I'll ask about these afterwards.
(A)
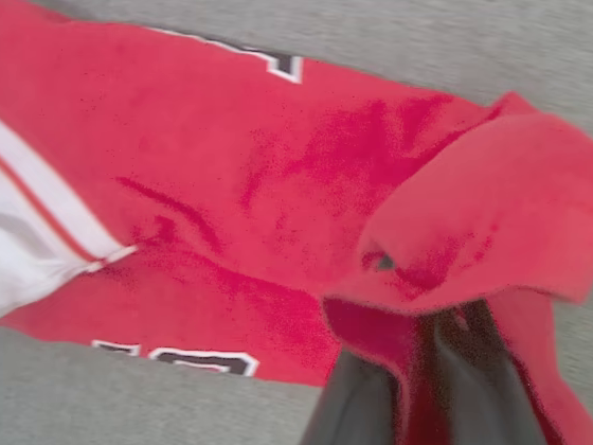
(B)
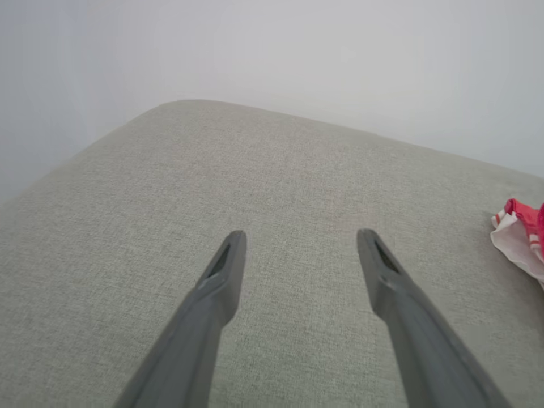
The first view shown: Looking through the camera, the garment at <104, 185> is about 21.5 cm away.
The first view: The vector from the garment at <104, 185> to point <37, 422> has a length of 11.7 cm.
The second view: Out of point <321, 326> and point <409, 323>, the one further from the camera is point <321, 326>.
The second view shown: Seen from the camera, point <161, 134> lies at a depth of 37.8 cm.
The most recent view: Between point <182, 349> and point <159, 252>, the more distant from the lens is point <159, 252>.
